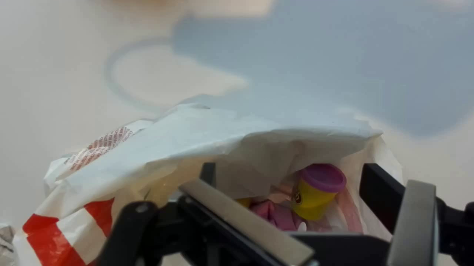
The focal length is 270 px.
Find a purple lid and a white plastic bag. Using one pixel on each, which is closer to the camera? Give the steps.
Purple lid: pixel (321, 174), depth ≈ 26.9 cm
White plastic bag: pixel (260, 149), depth ≈ 24.1 cm
Comparison: 24.1 < 26.9
Closer: white plastic bag
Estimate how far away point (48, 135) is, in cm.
34.1
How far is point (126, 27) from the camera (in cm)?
28.7
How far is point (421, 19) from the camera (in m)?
0.256
